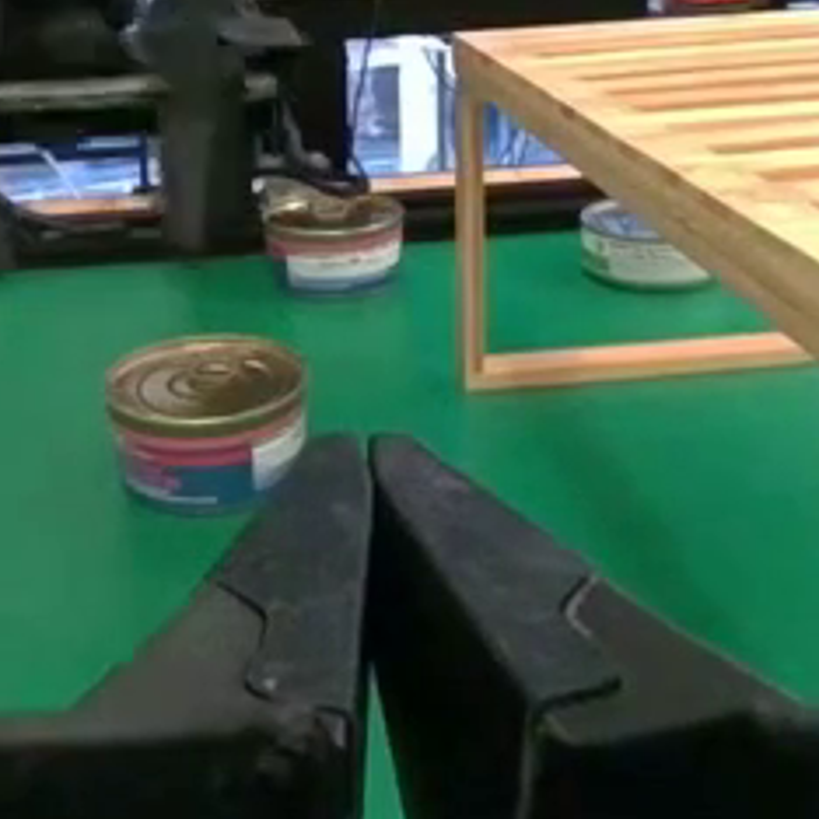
**Question:** Test: the gold-topped tin width greater than 4 cm? Answer yes or no.
**Answer:** Yes.

